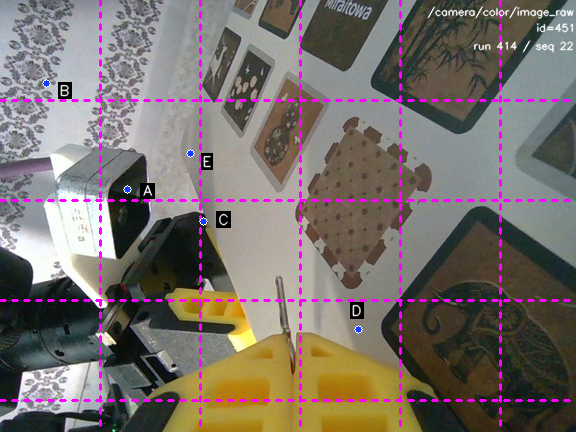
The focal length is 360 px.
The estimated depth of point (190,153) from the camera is 22.2 centimetres.
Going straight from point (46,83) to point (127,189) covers 59.8 centimetres.
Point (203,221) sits 21.9 centimetres from the camera.
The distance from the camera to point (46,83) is 60.2 centimetres.
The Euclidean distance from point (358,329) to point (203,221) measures 14.9 centimetres.
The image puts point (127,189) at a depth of 16.3 centimetres.
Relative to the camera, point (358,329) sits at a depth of 9.0 centimetres.
